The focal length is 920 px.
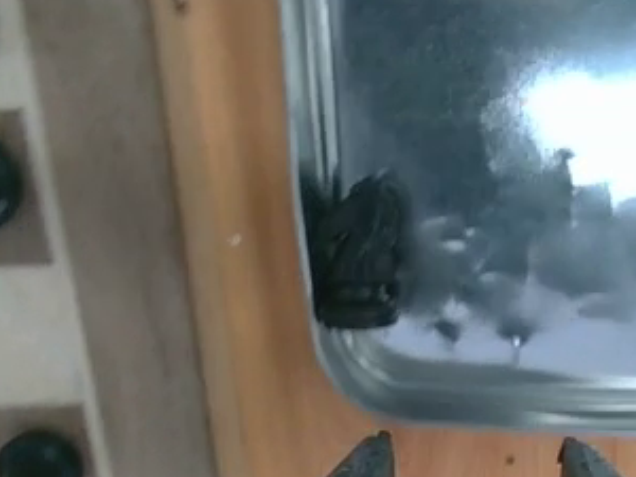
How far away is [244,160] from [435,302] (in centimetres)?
5.2

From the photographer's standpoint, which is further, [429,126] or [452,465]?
[452,465]

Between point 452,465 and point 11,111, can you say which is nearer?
point 11,111

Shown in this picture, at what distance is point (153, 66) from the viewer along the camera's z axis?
0.18 meters

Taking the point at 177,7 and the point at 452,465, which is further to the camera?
the point at 452,465

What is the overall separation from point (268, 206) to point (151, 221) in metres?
0.03

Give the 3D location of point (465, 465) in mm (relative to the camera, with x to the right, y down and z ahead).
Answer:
(36, 56, 221)

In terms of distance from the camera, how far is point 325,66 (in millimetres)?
195

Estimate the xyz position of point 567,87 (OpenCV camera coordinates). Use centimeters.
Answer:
(5.1, -3.1, 18.8)

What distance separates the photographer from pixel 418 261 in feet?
0.67

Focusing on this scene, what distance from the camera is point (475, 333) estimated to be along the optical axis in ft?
0.68

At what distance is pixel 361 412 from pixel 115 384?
0.186 feet

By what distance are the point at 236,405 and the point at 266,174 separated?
56mm

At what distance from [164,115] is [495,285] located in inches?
3.02

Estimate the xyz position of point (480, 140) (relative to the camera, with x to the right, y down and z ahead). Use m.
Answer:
(0.034, -0.020, 0.194)

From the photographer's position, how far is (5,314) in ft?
0.66

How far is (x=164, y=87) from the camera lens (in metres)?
0.19

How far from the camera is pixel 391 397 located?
20.8 centimetres

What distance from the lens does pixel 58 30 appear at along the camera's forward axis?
0.600 ft

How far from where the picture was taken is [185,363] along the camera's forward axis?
0.20 metres
